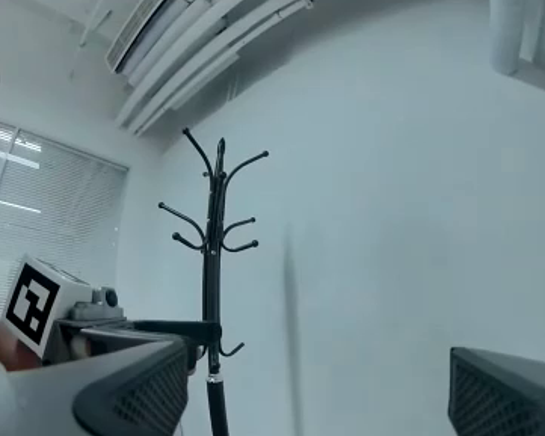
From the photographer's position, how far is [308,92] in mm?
1181

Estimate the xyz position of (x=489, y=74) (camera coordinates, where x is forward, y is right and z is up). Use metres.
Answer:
(0.554, 0.783, 0.577)

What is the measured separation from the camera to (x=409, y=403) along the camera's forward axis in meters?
0.50

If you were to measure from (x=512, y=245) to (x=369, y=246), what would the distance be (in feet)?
1.53

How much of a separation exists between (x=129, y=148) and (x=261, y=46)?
1.62 meters

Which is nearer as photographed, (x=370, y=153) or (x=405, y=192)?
(x=405, y=192)

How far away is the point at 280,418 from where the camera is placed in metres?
0.78

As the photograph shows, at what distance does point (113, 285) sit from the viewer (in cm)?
179.7

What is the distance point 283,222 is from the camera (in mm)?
1052

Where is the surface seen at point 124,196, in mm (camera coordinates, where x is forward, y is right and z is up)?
(2074, -1431, 222)

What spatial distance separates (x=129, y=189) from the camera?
83.64 inches

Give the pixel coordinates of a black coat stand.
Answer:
[215, 356]

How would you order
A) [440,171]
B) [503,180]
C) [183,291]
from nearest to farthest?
[503,180] → [440,171] → [183,291]

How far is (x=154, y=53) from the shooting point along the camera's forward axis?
1530 millimetres

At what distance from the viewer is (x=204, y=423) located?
3.550ft

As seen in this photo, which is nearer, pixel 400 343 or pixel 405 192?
pixel 400 343

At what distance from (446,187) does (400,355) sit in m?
0.57

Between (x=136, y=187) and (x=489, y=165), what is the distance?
2636mm
